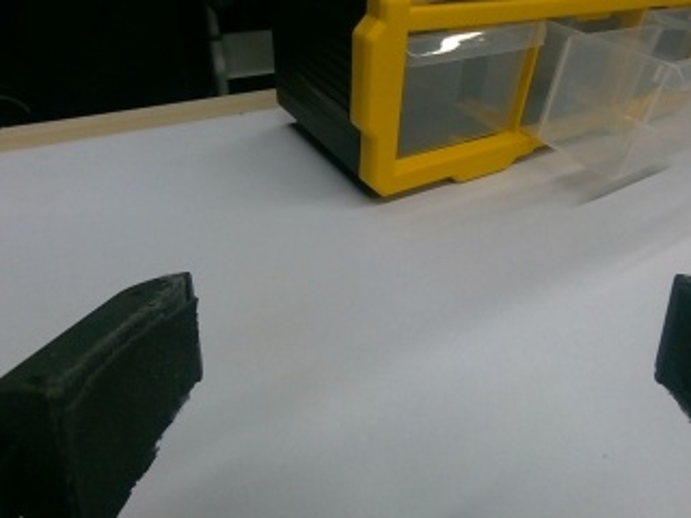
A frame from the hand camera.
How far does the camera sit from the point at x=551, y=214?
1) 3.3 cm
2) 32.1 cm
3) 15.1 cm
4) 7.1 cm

2

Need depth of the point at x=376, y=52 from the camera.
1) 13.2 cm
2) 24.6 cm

2

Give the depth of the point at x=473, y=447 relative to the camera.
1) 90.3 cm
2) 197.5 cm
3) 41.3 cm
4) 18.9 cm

4

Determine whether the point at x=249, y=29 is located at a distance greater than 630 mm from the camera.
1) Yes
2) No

1

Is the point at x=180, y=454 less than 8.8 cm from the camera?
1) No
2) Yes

1

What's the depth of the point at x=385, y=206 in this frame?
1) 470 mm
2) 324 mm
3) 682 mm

2

